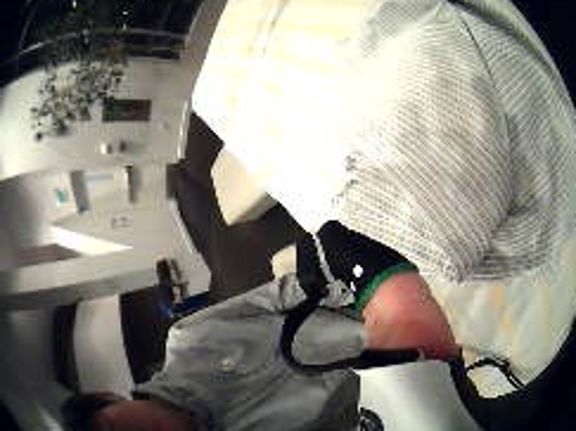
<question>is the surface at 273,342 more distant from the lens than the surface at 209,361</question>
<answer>yes</answer>
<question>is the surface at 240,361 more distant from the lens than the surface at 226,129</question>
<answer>no</answer>
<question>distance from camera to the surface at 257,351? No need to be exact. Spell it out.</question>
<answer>twenty-nine centimetres</answer>
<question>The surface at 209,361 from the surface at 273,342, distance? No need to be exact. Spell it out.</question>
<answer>thirteen centimetres</answer>
